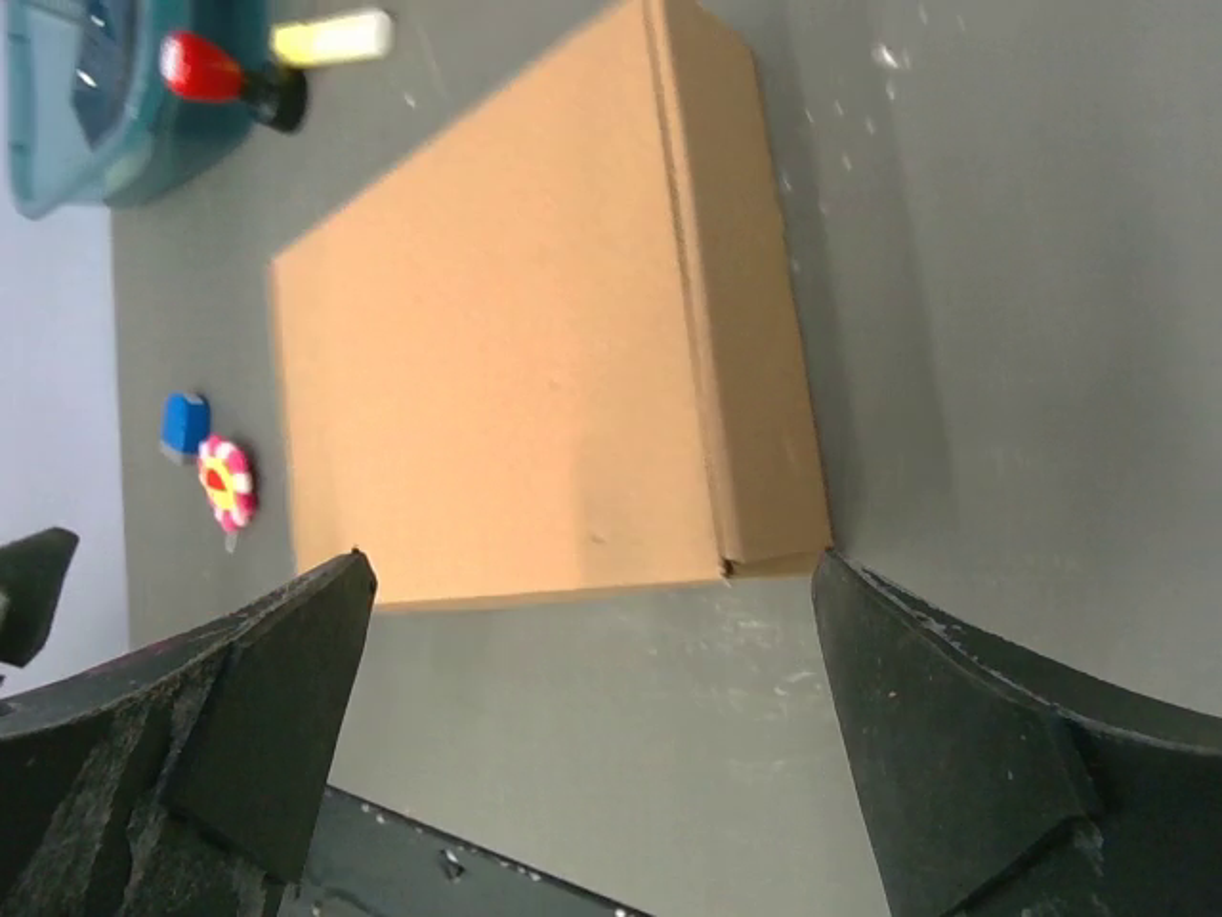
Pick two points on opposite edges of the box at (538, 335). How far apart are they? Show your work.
Real size ≈ 18.1 cm
Edge pixels: (510, 83), (568, 594)
Apparent size = √((568 - 510)² + (594 - 83)²) = 514 px
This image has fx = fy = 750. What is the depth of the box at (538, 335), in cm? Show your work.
Depth = focal length × real size / apparent size = 750 × 18.1 / 514 = 26.4 cm
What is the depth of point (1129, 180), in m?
0.198
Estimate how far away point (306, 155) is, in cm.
48.7
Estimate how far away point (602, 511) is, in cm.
23.7
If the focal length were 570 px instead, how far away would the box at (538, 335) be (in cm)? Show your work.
Depth = focal length × real size / apparent size = 570 × 18.1 / 514 = 20.1 cm
